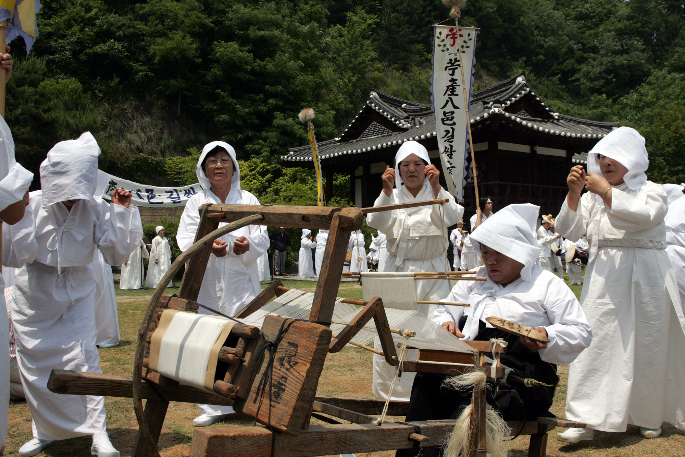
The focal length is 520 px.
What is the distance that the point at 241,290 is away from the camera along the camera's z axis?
13.3 ft

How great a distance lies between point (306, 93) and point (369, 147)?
9945 mm

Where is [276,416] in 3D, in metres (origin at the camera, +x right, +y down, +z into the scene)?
(-0.23, 0.64, 1.76)

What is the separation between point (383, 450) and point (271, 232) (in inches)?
798

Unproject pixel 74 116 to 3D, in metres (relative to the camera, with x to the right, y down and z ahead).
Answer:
(-10.71, -4.45, 20.64)

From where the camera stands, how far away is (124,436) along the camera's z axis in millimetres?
3789

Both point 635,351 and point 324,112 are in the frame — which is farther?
point 324,112

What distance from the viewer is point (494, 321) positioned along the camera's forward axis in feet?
7.65

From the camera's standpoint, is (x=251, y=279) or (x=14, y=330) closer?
(x=14, y=330)

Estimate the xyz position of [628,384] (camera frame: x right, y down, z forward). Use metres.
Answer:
(2.03, 1.11, 3.67)

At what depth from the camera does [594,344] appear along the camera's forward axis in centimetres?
382

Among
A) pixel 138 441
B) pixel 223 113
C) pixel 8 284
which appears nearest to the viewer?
pixel 138 441

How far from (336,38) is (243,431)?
1699 inches

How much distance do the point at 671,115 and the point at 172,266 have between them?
34.7 m

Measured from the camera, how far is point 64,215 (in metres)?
3.56

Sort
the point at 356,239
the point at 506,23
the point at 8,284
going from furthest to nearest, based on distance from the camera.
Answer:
the point at 506,23 → the point at 356,239 → the point at 8,284

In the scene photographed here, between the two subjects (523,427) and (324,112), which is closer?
(523,427)

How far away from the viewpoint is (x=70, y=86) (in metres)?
23.3

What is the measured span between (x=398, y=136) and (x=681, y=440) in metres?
18.4

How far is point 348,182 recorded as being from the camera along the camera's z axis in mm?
27375

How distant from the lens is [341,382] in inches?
204

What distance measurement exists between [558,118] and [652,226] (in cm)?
1953

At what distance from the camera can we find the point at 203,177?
13.7 feet
